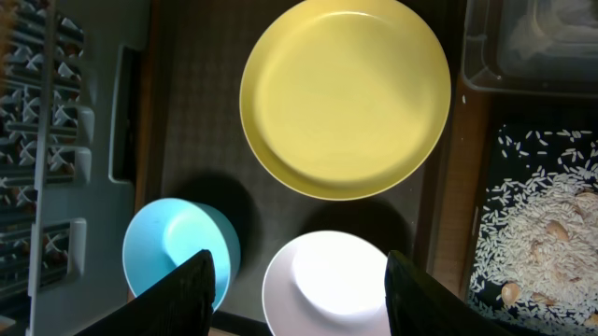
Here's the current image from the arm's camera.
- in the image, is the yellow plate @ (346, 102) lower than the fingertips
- no
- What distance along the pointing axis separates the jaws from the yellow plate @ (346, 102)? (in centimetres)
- about 21.0 centimetres
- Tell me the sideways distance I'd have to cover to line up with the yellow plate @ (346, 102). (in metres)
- 0.045 metres right
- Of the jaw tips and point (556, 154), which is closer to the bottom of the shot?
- the jaw tips
